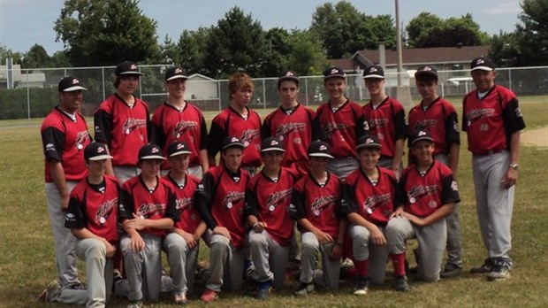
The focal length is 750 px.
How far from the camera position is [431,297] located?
6.05 meters

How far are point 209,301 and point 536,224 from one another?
4473mm

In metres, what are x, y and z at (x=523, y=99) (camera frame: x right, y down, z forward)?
(13.19, -2.87, 39.53)

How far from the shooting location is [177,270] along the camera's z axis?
608cm

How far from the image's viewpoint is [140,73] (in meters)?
6.61

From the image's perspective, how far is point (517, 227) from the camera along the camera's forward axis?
8.59 m

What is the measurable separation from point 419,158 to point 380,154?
1.38 ft

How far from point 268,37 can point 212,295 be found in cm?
6473

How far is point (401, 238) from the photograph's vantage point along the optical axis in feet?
20.9

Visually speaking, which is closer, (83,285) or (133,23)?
(83,285)

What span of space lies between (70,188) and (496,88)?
3900 mm

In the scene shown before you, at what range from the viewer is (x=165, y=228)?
612 cm

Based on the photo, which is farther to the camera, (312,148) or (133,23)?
(133,23)

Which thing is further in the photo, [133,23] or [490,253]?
[133,23]

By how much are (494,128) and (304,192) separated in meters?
1.81

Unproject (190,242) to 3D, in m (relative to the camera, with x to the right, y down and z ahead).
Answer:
(-0.69, 0.73, 6.20)

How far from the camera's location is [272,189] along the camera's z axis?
6.52 m

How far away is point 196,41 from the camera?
6950 cm

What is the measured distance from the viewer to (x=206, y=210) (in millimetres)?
6367

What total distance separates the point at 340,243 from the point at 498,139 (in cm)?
172

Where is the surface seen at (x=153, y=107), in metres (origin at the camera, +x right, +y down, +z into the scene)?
(-5.66, -2.18, 35.09)
